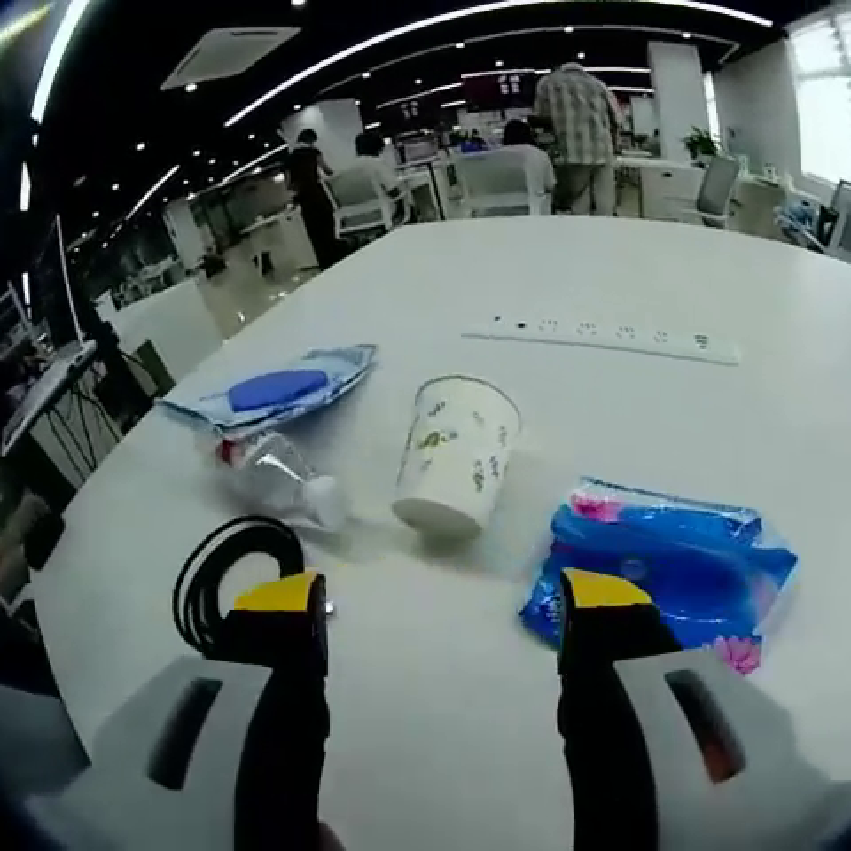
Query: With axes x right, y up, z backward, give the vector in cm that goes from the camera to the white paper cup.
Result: (1.5, -0.1, -21.0)
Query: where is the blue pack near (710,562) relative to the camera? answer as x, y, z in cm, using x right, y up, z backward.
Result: (12.9, -6.8, -13.4)
